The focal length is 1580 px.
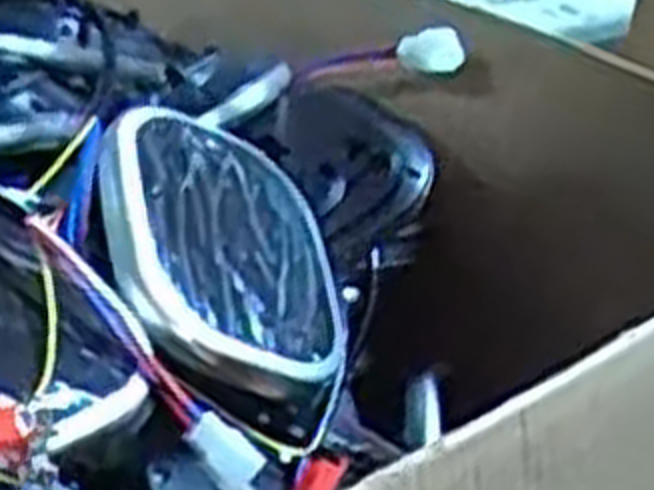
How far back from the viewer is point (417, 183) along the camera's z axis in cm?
79.1

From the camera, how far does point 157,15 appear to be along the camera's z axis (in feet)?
3.17

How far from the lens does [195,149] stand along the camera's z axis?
707mm

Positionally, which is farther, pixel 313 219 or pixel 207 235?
pixel 313 219

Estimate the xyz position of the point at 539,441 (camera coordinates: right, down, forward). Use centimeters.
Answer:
(6.7, 6.2, 50.7)

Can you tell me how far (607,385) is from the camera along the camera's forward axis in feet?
1.76

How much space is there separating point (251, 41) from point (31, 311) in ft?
1.18

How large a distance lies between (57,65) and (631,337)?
1.208 feet

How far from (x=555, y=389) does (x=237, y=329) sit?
0.605ft

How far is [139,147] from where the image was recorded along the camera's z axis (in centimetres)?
68.8

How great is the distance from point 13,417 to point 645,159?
0.47 metres

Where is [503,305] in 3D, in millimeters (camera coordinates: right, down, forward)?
(110, 38, 1000)

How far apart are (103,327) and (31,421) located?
0.223 feet

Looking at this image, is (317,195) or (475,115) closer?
(317,195)

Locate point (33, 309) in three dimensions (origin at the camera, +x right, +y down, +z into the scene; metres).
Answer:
(-0.112, 0.024, 0.593)

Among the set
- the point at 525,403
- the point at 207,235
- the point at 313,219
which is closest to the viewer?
the point at 525,403

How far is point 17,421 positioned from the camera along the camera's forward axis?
53.6 centimetres

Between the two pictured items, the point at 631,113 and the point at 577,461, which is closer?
the point at 577,461

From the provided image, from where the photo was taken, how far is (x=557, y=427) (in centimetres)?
51.2

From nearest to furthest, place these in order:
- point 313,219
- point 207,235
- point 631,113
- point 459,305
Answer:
1. point 207,235
2. point 313,219
3. point 631,113
4. point 459,305

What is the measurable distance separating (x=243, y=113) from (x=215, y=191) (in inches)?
4.57

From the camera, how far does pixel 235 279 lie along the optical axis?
0.67m

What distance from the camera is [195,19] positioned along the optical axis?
3.113 ft
